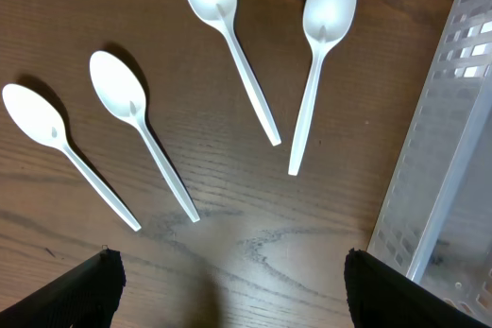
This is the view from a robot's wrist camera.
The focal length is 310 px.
1. The white plastic spoon at (35,115), left of the hand or right of it? Answer in a sentence.
In this image, the white plastic spoon at (35,115) sits on the gripper's left.
2. would 11 cm of forward travel leave the gripper short of the white plastic spoon at (35,115)
Yes
